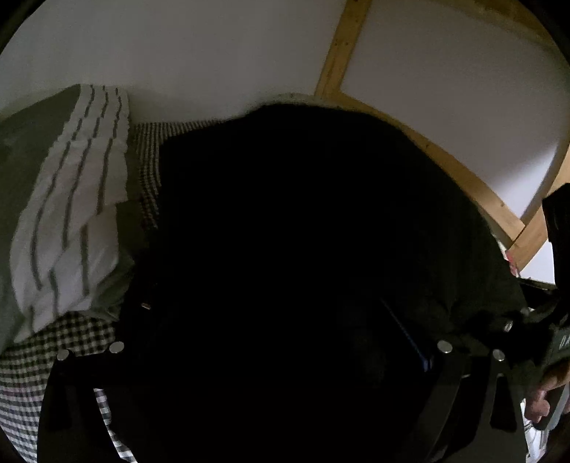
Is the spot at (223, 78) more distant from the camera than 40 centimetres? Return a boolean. True
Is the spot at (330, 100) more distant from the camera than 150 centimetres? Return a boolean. False
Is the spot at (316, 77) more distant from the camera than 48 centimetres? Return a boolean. True
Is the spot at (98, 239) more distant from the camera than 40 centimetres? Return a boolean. False
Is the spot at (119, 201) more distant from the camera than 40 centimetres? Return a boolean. False
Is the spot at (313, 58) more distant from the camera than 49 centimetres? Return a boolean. True
